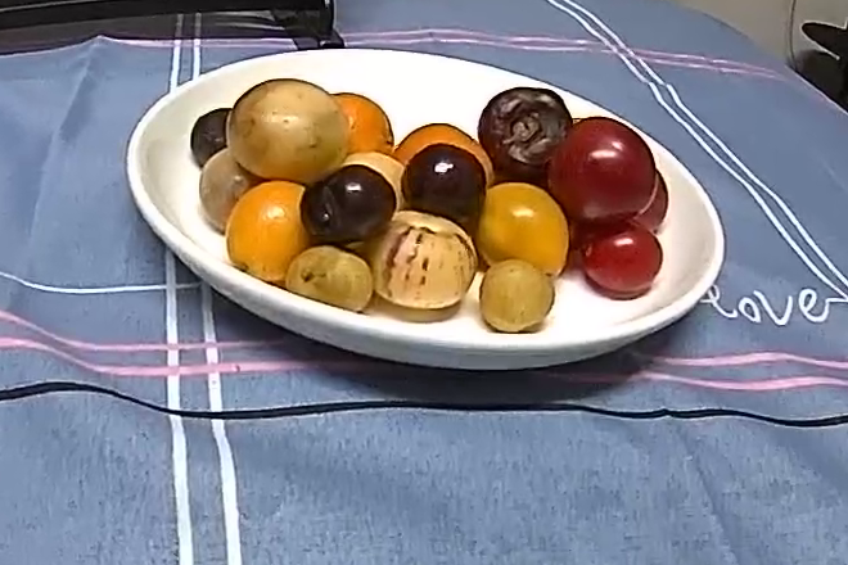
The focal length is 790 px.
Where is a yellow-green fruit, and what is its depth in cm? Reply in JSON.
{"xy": [333, 276], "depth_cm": 25.8}
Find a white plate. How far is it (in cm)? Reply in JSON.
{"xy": [419, 85], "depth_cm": 40.8}
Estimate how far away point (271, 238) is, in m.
0.271
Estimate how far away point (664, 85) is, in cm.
47.4
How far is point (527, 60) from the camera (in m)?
0.485
